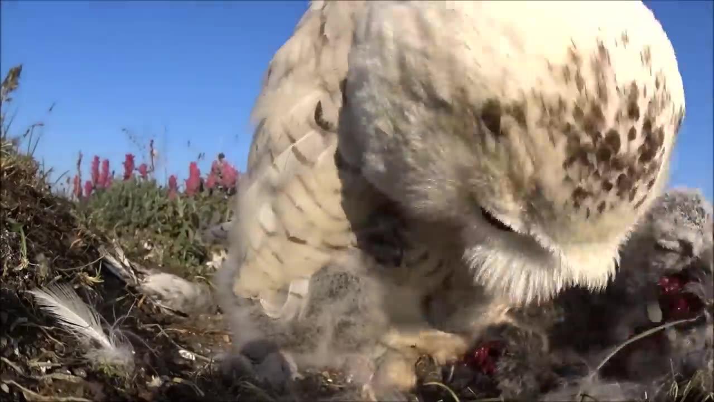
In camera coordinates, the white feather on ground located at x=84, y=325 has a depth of 0.742 metres.
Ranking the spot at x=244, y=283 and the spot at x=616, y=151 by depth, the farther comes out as the spot at x=244, y=283.
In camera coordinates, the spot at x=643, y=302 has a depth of 0.773 metres.
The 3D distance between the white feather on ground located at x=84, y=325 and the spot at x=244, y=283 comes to 0.132 metres.
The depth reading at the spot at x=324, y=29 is 0.779 metres.
